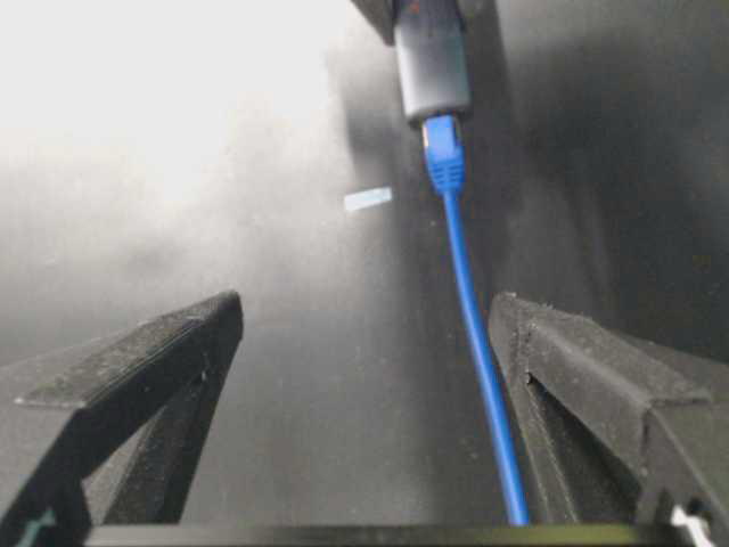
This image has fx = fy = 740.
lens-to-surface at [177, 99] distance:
12 inches
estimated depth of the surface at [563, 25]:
11 inches
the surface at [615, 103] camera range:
11 inches
